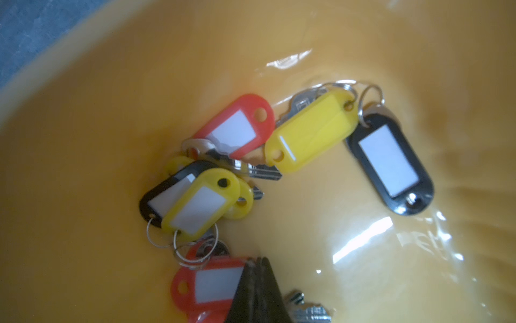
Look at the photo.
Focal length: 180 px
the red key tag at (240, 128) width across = 3.2 centimeters
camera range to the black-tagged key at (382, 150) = 8.2 centimeters
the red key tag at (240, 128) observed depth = 8.7 centimeters
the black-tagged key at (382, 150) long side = 4.4 centimeters
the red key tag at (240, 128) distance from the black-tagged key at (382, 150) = 6.6 centimeters
